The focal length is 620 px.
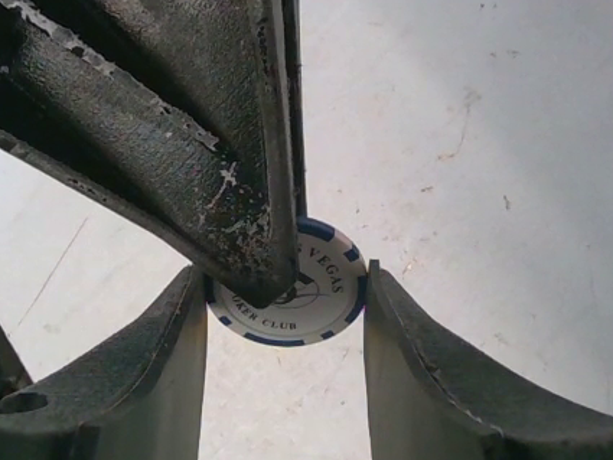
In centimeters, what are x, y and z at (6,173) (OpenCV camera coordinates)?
(-17.4, -3.3, 35.4)

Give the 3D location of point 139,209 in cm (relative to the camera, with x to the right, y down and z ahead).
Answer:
(-3.3, -0.4, 12.1)

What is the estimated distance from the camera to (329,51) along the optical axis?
0.327 m

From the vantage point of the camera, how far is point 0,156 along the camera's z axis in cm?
35.7

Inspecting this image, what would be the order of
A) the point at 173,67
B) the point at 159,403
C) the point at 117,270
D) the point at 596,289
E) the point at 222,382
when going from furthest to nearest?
the point at 117,270 → the point at 222,382 → the point at 596,289 → the point at 173,67 → the point at 159,403

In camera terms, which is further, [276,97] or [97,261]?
[97,261]

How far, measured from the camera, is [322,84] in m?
0.324

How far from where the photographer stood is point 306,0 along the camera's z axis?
0.336 meters

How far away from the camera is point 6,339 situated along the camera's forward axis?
334 millimetres

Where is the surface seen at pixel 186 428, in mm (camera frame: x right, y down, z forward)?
(-20, 33, 103)

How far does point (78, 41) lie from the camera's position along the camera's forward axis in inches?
4.09

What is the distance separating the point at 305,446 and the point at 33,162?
21.8cm

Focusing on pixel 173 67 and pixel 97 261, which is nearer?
pixel 173 67

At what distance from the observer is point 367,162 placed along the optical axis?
31.1 centimetres

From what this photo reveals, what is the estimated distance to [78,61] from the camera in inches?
4.28

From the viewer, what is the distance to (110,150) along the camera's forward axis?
0.382 feet

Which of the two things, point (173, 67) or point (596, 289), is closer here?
point (173, 67)

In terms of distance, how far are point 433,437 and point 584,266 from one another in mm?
236

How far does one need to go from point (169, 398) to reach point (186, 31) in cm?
6.1

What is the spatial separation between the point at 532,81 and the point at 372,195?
0.312 ft

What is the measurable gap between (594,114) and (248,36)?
0.782 ft

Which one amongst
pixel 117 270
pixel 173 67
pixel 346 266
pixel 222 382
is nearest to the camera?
pixel 173 67

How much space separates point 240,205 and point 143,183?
19mm
